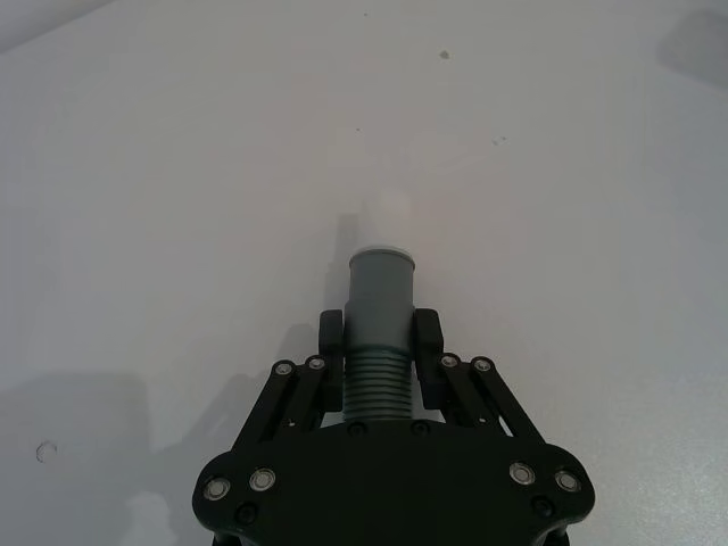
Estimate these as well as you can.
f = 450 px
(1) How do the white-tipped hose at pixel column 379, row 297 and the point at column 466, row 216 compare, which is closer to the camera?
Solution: The white-tipped hose at pixel column 379, row 297 is the nearer one.
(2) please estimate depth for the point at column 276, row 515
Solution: I'd say 0.095 metres.
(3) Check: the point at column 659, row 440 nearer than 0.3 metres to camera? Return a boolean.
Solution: true
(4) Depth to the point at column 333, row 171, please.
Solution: About 0.233 metres from the camera.
